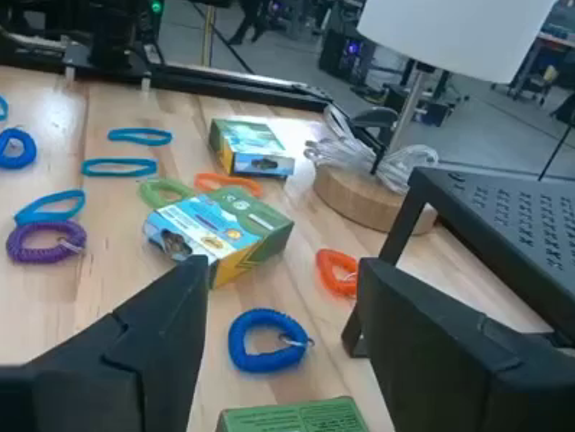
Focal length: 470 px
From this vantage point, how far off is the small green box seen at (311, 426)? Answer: 8.8 inches
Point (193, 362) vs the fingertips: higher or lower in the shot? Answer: Lower
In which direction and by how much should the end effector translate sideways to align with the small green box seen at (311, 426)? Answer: Right by 0.8 inches
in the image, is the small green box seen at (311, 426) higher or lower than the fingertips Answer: Lower
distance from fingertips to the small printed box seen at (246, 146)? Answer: 16.5 inches
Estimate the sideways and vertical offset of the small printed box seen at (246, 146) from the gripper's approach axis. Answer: Left by 0.5 inches / down by 3.2 inches
